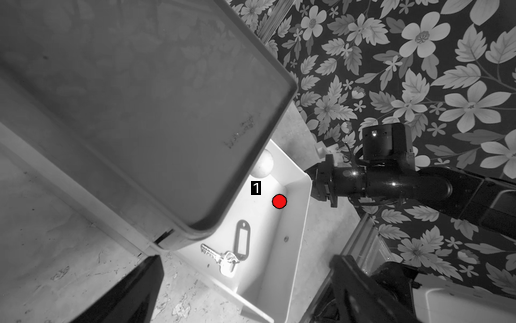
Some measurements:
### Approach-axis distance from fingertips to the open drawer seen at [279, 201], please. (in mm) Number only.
186

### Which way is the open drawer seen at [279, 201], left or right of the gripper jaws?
right

